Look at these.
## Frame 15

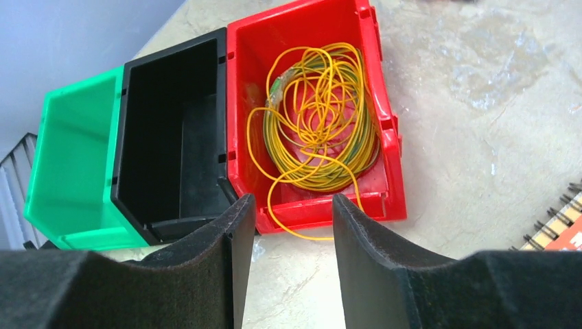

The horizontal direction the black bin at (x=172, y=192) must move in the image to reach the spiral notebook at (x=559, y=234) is right.
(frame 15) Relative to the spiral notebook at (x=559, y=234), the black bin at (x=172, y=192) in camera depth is farther.
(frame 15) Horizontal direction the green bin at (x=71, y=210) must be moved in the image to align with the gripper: right.
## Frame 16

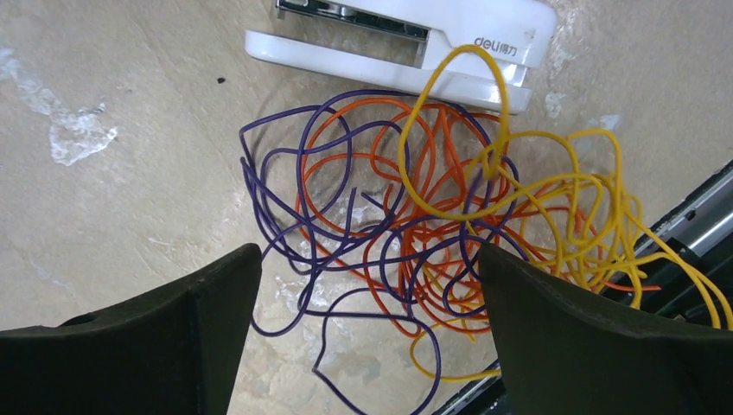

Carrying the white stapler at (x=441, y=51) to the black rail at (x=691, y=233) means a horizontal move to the right in the frame.
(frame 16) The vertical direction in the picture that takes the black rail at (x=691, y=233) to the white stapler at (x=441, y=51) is up.
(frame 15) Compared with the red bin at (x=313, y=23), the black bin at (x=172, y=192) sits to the left in the photo.
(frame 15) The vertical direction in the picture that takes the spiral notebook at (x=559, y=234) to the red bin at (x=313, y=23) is up.
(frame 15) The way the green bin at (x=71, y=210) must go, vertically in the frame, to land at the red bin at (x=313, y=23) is up.
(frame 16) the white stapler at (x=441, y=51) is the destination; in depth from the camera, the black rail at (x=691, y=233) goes closer
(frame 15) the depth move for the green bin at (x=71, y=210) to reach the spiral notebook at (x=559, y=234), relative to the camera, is closer
